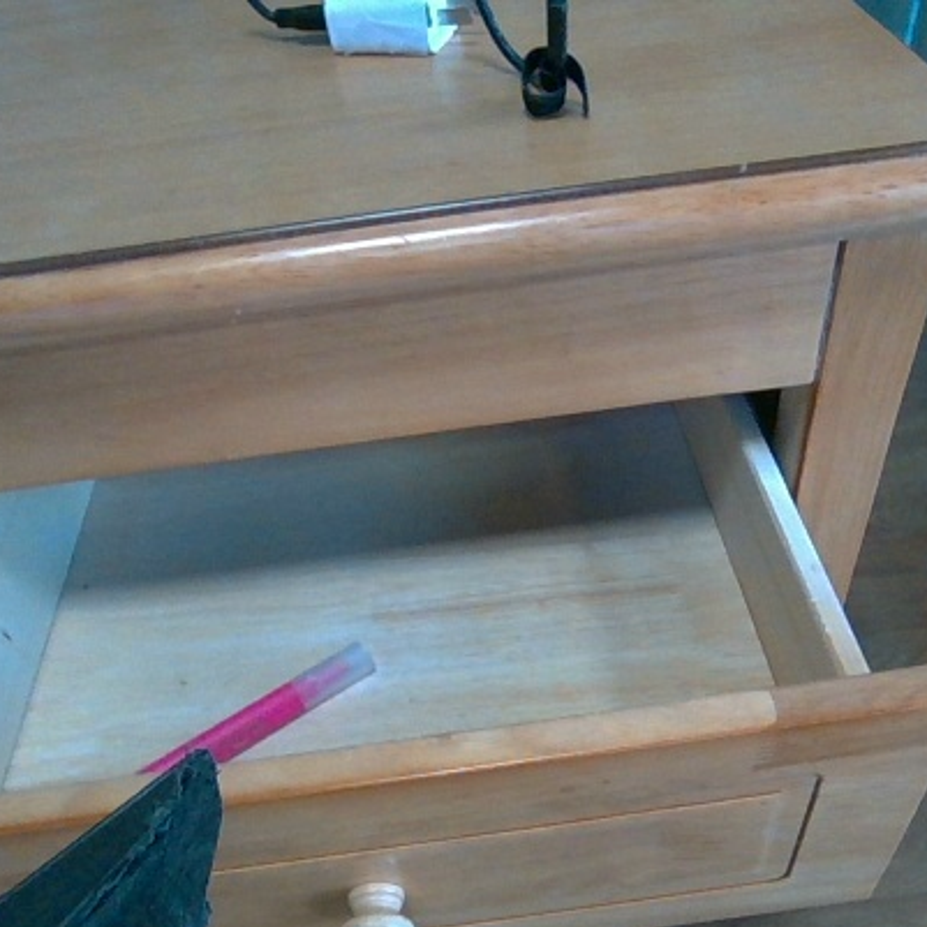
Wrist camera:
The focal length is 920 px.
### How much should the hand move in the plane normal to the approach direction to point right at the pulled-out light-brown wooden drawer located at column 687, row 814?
Move 5.0 centimetres to the right and 14.5 centimetres down.

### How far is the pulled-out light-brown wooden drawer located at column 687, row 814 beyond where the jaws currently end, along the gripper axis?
13.8 centimetres along the approach axis.

